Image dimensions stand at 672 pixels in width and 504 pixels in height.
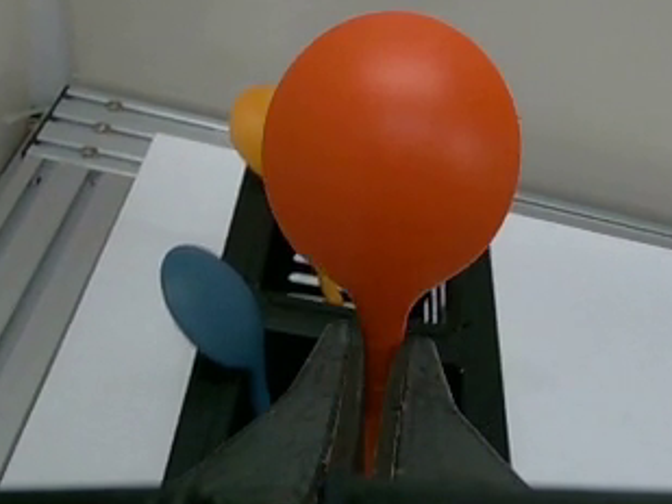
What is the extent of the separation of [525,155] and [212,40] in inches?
9.68

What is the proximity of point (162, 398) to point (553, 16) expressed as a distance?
1.173 feet

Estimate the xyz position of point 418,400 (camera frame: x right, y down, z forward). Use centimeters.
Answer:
(1.1, 1.9, 10.9)

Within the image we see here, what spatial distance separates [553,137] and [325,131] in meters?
0.54

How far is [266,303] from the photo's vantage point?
30.3 cm

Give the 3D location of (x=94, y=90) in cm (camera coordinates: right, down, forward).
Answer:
(-17.4, -11.8, 64.1)

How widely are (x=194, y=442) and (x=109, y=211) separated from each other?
0.31 m

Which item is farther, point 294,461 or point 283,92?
point 283,92

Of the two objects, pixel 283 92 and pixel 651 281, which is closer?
pixel 283 92

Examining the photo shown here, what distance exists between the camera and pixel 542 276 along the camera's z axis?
0.56m

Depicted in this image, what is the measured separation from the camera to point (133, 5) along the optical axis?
1.991ft

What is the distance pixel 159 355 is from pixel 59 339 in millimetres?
53

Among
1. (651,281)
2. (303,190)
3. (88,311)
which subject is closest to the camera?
(303,190)

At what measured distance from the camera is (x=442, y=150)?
12.3 cm

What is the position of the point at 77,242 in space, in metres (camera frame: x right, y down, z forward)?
(-0.150, -0.006, 0.514)

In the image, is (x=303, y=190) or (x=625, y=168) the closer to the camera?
(x=303, y=190)

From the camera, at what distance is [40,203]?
0.54m

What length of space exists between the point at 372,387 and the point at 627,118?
534 mm

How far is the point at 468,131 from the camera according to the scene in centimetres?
12.5

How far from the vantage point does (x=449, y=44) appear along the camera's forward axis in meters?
0.13

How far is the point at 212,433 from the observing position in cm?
25.8

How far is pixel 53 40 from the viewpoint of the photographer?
0.62 metres

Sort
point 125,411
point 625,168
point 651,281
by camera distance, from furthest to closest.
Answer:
1. point 625,168
2. point 651,281
3. point 125,411
